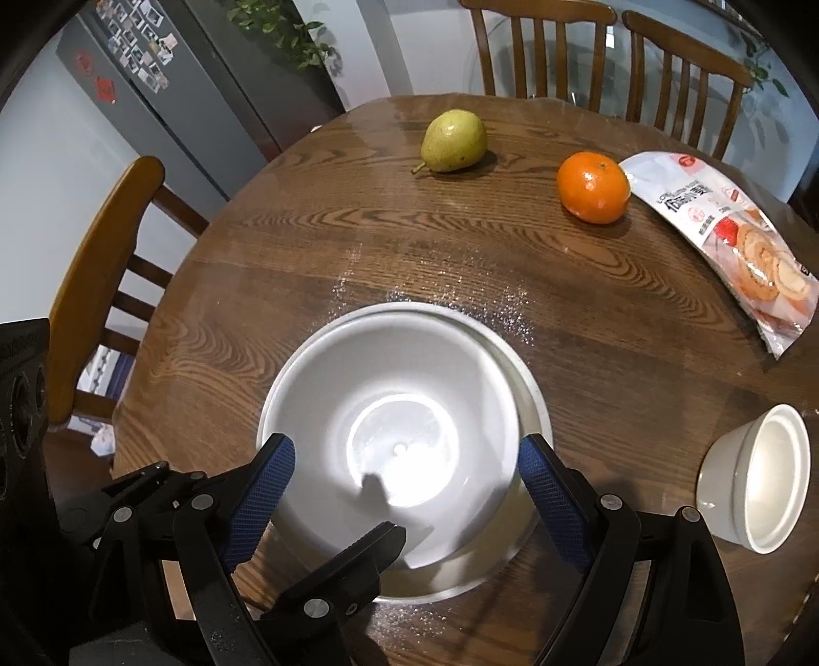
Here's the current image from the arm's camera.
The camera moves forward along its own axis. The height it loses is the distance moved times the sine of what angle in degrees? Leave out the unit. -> 63
